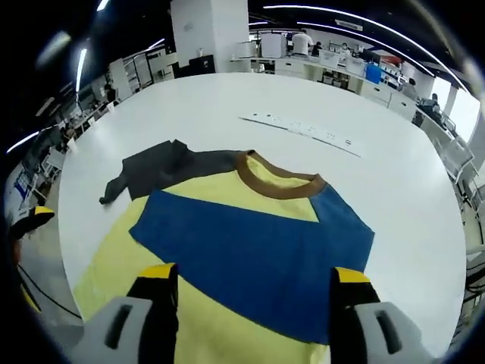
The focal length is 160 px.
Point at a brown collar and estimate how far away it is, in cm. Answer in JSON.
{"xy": [315, 185], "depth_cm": 21.4}
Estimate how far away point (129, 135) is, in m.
0.398
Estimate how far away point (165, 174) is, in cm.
24.8
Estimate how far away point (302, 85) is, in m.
0.555
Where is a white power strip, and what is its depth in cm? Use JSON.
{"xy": [300, 128], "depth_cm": 31.9}
